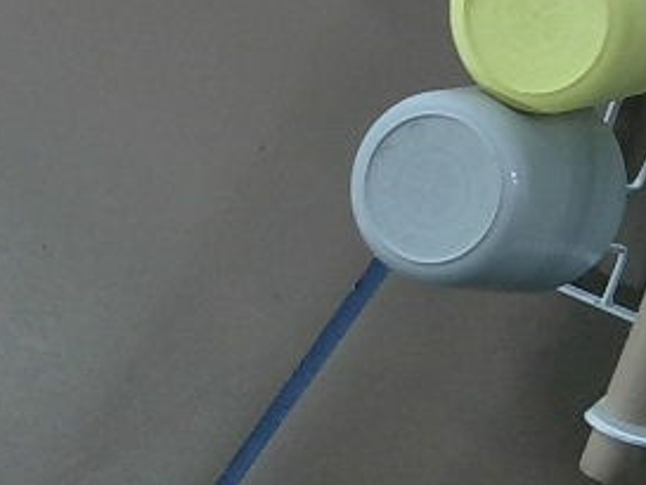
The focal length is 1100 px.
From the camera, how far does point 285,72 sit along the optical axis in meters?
0.518

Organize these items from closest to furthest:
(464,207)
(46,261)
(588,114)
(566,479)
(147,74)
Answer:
(464,207) < (588,114) < (566,479) < (147,74) < (46,261)

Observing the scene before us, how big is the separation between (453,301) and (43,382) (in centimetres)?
23.8

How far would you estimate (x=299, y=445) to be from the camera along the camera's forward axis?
531mm

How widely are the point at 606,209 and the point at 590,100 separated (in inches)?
2.27

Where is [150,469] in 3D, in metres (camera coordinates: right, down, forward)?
(-0.089, 0.117, 0.570)

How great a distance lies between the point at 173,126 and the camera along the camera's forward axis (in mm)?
547

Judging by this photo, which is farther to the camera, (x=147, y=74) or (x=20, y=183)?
(x=20, y=183)

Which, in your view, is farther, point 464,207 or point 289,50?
point 289,50

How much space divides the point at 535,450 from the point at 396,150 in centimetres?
20.5

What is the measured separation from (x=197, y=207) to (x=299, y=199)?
5.6 cm

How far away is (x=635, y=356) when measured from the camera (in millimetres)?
284

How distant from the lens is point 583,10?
301 mm

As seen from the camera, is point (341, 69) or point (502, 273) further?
point (341, 69)

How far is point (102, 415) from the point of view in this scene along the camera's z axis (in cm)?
58.0

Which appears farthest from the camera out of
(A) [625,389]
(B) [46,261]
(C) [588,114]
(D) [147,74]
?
(B) [46,261]

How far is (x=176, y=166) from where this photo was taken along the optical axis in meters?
0.549

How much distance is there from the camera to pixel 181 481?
56.3 centimetres

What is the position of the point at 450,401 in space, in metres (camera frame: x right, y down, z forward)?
(0.058, 0.072, 0.495)

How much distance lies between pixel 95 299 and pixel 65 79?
0.115 metres

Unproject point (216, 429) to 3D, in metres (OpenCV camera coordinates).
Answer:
(-0.053, 0.093, 0.550)

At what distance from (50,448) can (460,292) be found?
0.820 feet

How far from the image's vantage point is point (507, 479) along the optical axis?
48.6 centimetres
